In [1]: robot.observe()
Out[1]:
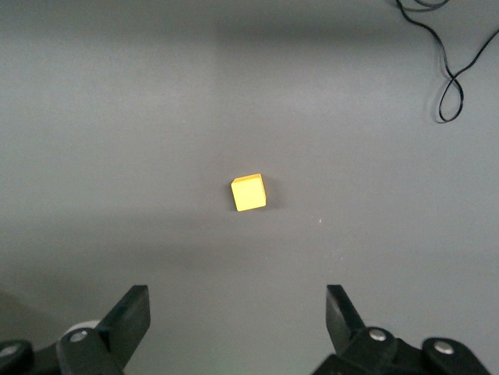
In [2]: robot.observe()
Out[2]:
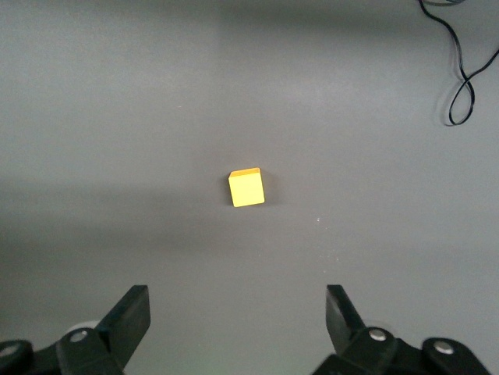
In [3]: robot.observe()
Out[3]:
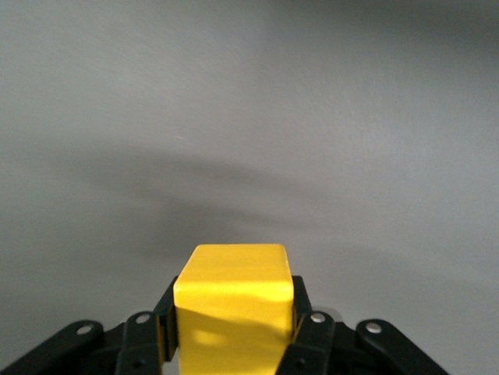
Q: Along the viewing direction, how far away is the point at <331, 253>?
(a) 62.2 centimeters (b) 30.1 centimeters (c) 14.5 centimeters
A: b
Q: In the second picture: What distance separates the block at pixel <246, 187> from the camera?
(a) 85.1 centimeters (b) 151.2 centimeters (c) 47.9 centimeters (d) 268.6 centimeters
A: c
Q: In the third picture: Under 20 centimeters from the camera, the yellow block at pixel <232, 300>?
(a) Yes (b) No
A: a
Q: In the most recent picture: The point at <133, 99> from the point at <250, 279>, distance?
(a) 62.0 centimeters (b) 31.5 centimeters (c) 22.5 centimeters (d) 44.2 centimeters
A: c
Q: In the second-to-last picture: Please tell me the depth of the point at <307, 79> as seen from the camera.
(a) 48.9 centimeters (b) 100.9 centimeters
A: a
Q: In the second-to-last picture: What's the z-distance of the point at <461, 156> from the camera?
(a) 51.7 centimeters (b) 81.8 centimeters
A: a
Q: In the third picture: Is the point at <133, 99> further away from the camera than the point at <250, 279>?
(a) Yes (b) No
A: a
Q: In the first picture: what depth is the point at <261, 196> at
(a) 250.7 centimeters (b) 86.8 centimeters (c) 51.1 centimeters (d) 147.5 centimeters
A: c
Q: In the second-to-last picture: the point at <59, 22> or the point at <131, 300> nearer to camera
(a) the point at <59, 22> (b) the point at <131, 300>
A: b
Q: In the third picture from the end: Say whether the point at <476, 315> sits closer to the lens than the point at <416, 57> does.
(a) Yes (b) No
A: b
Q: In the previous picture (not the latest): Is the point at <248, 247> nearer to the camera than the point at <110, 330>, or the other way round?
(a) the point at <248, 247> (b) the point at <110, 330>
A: b
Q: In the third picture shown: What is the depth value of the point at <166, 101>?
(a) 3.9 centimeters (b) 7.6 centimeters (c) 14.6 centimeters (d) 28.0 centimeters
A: d
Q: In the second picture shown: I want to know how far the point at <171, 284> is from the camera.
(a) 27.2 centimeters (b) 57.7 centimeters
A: b
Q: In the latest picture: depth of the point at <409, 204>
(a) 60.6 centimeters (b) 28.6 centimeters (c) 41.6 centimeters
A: b
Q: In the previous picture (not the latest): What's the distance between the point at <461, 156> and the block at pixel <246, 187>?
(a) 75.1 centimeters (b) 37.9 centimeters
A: b
